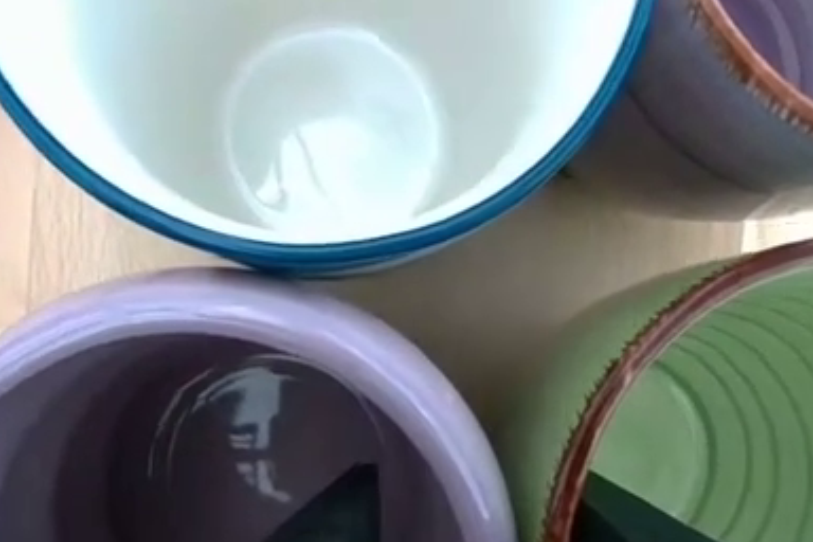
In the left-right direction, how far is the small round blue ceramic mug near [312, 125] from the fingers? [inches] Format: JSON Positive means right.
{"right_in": -1.4}
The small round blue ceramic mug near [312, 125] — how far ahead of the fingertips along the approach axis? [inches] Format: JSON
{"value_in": 3.9}
